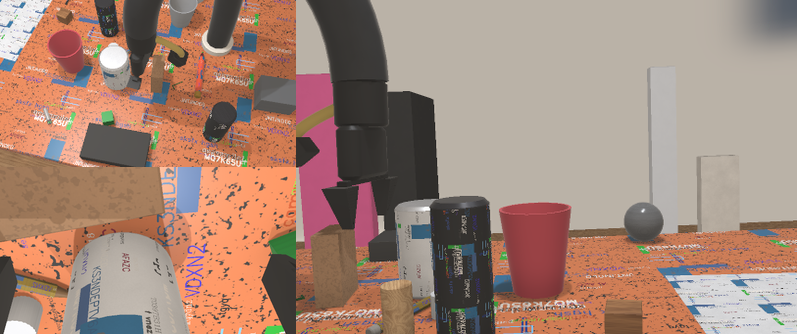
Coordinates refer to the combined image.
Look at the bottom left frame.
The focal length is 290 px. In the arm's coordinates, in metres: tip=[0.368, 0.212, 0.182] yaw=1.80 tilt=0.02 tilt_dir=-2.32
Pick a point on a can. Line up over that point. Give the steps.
Can: pixel (125, 315)
Going straight down, the gripper lands at: (130, 171)
Offset right in the picture ≈ -0.004 m
Offset up in the picture ≈ -0.041 m
Picture right, in the arm's axes = (cos(yaw), sin(yaw)) = (cos(1.80), sin(1.80)) = (-0.227, 0.974)
Picture up, in the arm's axes = (-sin(yaw), cos(yaw)) = (-0.974, -0.227)
Move = offset right × picture right + offset up × picture up = -0.004 × (-0.227, 0.974) + (-0.041) × (-0.974, -0.227) = (0.041, 0.005) m
Goal = tip + move = (0.368, 0.212) + (0.041, 0.005) = (0.409, 0.217) m
Length of the move = √(0.041² + 0.005²) = 0.041 m
Lined up already (within 0.02 m)? 0.041 ≥ 0.02, so no
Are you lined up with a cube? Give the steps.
Cube: pixel (291, 244)
Going straight down, the gripper lands at: (130, 171)
Offset right in the picture ≈ 0.107 m
Offset up in the picture ≈ -0.047 m
Picture right, in the arm's axes = (cos(yaw), sin(yaw)) = (cos(1.80), sin(1.80)) = (-0.227, 0.974)
Picture up, in the arm's axes = (-sin(yaw), cos(yaw)) = (-0.974, -0.227)
Move = offset right × picture right + offset up × picture up = 0.107 × (-0.227, 0.974) + (-0.047) × (-0.974, -0.227) = (0.021, 0.115) m
Goal = tip + move = (0.368, 0.212) + (0.021, 0.115) = (0.389, 0.327) m
Length of the move = √(0.021² + 0.115²) = 0.117 m
Lined up (within 0.02 m)? 0.117 ≥ 0.02, so no
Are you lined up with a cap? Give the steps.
Cap: pixel (23, 320)
Going straight down, the gripper lands at: (130, 171)
Offset right in the picture ≈ -0.077 m
Offset up in the picture ≈ -0.107 m
Picture right, in the arm's axes = (cos(yaw), sin(yaw)) = (cos(1.80), sin(1.80)) = (-0.227, 0.974)
Picture up, in the arm's axes = (-sin(yaw), cos(yaw)) = (-0.974, -0.227)
Move = offset right × picture right + offset up × picture up = -0.077 × (-0.227, 0.974) + (-0.107) × (-0.974, -0.227) = (0.122, -0.051) m
Goal = tip + move = (0.368, 0.212) + (0.122, -0.051) = (0.490, 0.161) m
Length of the move = √(0.122² + (-0.051)²) = 0.132 m
Lined up (within 0.02 m)? 0.132 ≥ 0.02, so no
